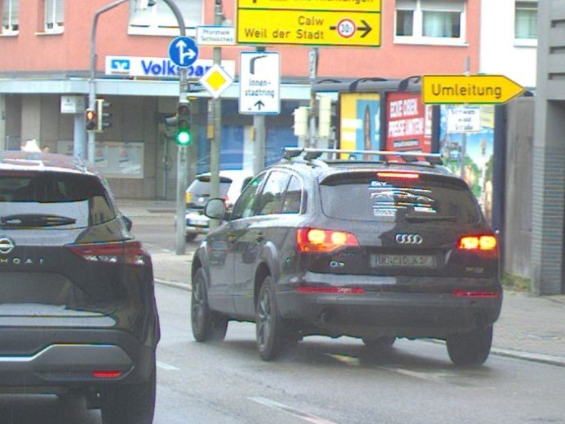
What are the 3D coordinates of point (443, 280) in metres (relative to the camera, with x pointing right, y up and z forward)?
(1.29, -0.54, 22.30)

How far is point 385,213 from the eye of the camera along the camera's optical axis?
22731 mm

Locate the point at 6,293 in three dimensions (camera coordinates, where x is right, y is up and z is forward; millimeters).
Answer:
(-1430, -421, 14500)

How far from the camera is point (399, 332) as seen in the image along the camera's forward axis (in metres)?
22.6

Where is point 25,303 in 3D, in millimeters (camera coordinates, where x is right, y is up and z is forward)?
(-1325, -471, 14501)

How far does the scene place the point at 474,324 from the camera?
22.5 meters

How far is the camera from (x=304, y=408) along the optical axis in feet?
59.6

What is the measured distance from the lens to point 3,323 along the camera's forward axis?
14489mm

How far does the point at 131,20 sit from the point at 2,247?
214 feet

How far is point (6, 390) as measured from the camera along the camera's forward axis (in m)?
14.6

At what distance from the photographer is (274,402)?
18650mm

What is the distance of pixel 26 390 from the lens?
14604mm

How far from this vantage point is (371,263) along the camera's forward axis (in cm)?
2234

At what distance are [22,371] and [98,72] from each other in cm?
6510
